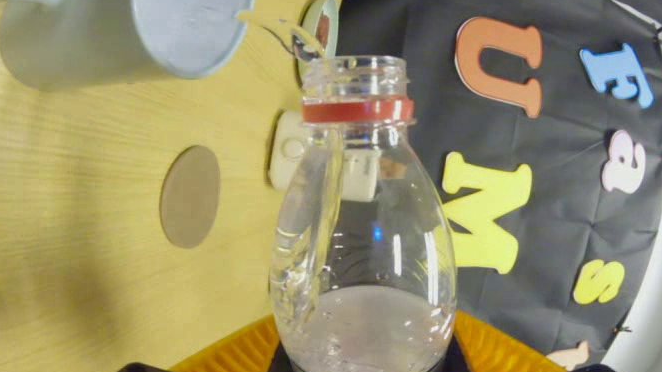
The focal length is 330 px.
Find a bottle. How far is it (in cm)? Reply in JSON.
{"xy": [361, 264], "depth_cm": 9.0}
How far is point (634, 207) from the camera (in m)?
0.942
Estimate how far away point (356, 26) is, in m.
0.778
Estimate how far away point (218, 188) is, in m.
0.371
